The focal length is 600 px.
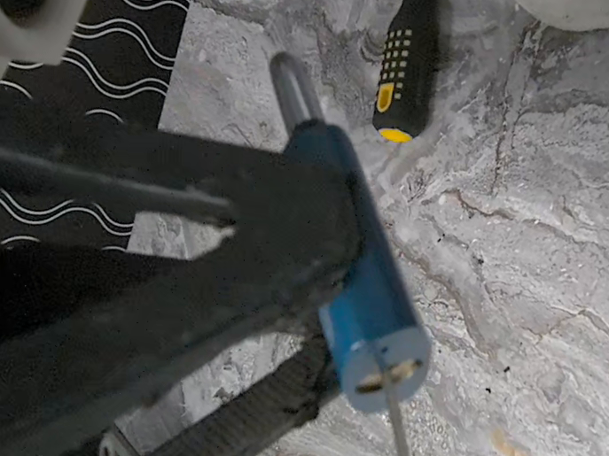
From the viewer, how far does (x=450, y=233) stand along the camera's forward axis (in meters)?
0.300

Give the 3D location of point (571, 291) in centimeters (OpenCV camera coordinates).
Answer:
(11.7, 2.6, 24.2)

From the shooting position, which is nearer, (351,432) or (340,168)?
(340,168)

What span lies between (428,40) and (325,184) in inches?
9.81

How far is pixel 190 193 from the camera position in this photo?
0.290 ft

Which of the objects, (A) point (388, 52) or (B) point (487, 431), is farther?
(A) point (388, 52)

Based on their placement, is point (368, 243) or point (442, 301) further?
point (442, 301)

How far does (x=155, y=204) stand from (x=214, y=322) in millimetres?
21

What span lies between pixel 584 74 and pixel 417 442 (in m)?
0.189

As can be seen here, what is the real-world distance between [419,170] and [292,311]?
250mm

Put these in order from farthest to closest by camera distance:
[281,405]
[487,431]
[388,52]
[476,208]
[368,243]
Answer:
1. [388,52]
2. [476,208]
3. [487,431]
4. [281,405]
5. [368,243]

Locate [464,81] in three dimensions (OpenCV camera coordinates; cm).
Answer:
(8.6, -7.3, 30.6)

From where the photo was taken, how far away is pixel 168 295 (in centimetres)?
8.1

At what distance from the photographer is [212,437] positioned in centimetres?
11.4

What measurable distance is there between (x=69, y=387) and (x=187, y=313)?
14 mm

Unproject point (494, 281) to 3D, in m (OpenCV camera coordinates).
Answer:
(0.093, 0.024, 0.275)

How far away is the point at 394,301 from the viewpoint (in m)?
0.086

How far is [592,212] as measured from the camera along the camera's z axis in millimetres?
239

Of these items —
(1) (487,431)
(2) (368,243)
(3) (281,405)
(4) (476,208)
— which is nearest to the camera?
(2) (368,243)

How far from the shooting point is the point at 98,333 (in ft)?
0.257

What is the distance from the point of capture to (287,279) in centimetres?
8.2

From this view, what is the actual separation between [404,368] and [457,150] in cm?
22.9

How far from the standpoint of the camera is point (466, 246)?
29.1 centimetres
